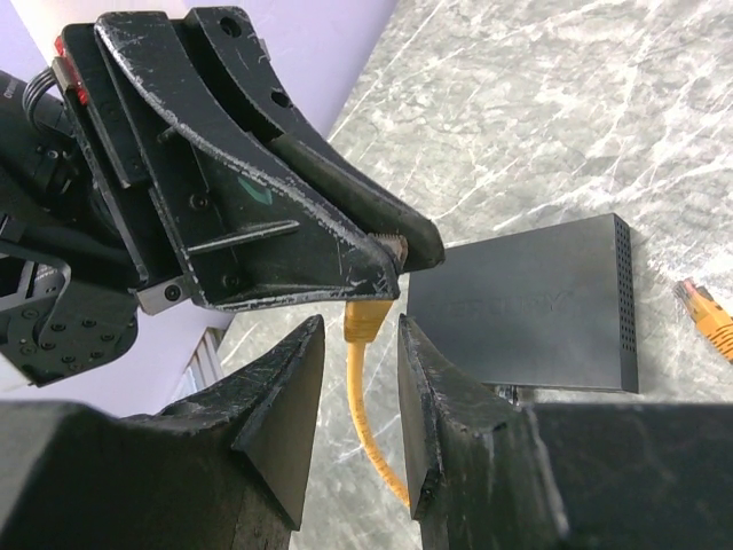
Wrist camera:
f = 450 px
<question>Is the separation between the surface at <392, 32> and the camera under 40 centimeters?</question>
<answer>No</answer>
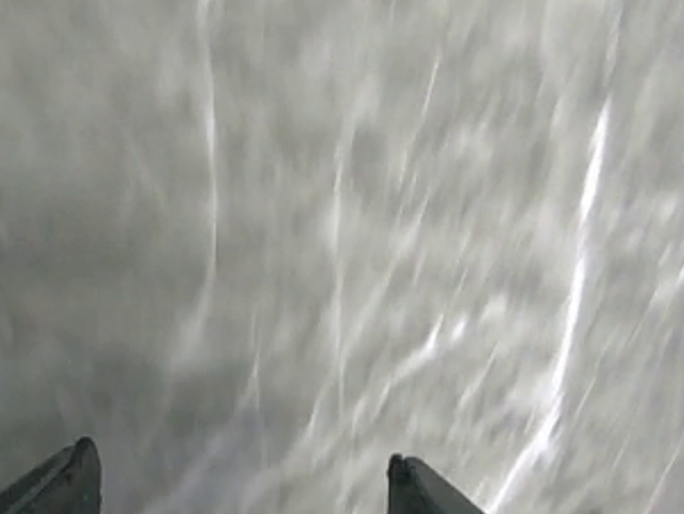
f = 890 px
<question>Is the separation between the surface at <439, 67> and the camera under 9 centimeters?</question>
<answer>No</answer>
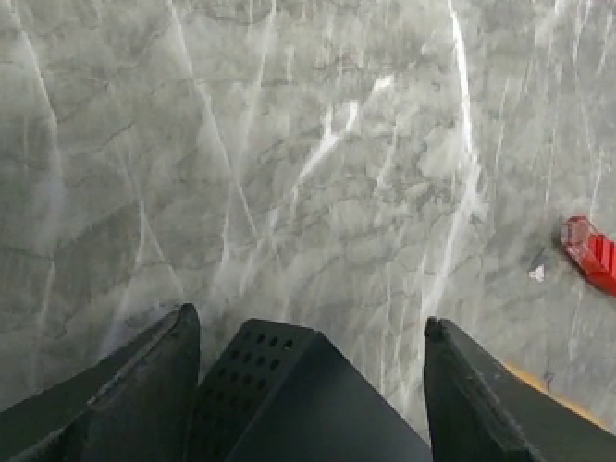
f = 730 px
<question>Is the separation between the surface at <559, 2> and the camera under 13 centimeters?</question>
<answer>No</answer>
